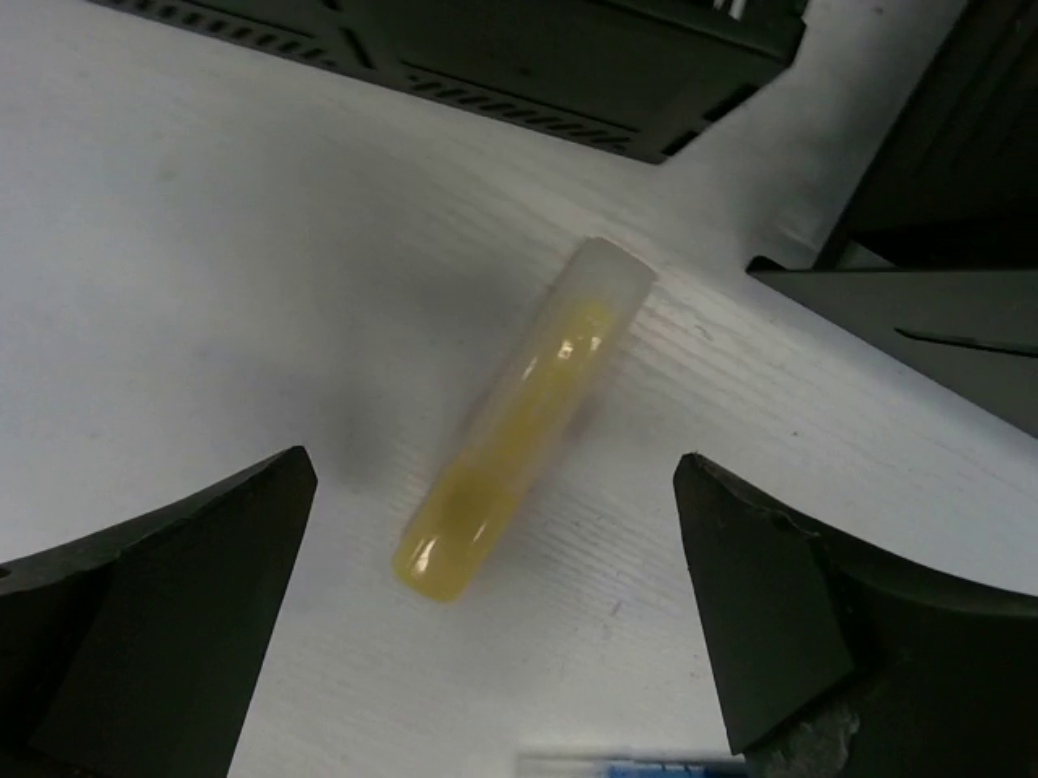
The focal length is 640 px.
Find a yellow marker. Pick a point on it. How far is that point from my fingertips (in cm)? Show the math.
Where the fingertips would meet: at (492, 469), depth ≈ 14.9 cm
Yellow marker: at (519, 425), depth ≈ 18.0 cm
Forward = object depth - fingertip depth = 18.0 - 14.9 = 3.1 cm
Right of the fingertips ≈ 0.6 cm
Down from the fingertips ≈ -0.9 cm
Distance = √(forward² + right² + down²) = √(3.1² + 0.6² + (-0.9)²) = 3.3 cm
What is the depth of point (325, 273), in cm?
18.5
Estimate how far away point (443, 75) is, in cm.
15.3
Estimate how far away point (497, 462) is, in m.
0.181
